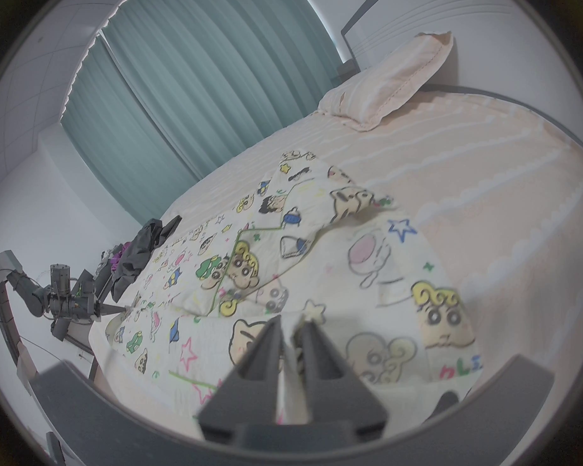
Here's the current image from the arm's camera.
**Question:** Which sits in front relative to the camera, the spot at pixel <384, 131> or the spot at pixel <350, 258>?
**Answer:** The spot at pixel <350, 258>.

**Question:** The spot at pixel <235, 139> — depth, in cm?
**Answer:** 136.9 cm.

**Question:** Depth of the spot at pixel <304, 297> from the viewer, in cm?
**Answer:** 13.2 cm.

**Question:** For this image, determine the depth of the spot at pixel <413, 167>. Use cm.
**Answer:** 17.3 cm.

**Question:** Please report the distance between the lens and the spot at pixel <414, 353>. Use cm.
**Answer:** 6.5 cm.

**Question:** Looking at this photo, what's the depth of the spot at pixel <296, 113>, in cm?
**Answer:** 123.6 cm.

